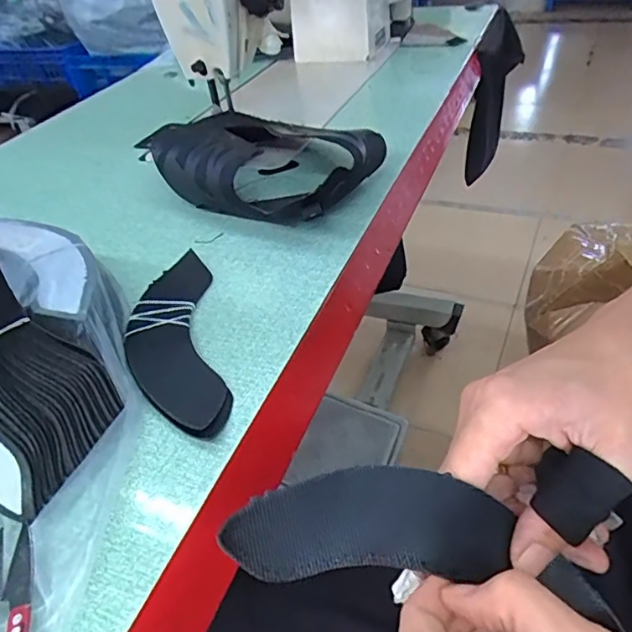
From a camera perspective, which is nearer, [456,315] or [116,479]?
[116,479]

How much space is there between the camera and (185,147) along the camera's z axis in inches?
18.81

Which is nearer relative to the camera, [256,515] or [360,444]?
[256,515]

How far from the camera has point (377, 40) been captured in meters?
0.812

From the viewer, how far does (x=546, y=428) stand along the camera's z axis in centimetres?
22.5

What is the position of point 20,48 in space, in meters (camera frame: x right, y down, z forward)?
(-1.117, -1.013, 2.047)

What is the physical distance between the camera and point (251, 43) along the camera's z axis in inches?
21.96

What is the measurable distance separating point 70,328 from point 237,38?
14.65 inches

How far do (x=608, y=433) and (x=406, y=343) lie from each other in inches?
43.47

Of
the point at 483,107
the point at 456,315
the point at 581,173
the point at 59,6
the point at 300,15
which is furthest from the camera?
the point at 581,173

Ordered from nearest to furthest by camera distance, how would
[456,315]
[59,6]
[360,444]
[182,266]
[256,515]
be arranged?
[256,515], [182,266], [360,444], [456,315], [59,6]

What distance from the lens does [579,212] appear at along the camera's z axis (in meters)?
2.152

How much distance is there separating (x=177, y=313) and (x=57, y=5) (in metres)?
2.070

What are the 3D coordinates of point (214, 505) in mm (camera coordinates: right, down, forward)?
(-50, 94, 267)

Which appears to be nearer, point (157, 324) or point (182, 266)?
point (157, 324)

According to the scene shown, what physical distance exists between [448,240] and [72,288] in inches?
68.87

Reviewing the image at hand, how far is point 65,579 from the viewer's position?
235 millimetres

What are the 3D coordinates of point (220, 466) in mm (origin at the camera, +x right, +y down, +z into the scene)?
(-48, 77, 276)

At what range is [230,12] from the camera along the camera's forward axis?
1.682ft

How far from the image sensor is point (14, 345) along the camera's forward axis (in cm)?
27.8

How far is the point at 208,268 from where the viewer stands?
0.414m

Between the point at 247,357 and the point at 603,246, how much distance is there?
2.889ft

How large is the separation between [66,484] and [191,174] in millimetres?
283
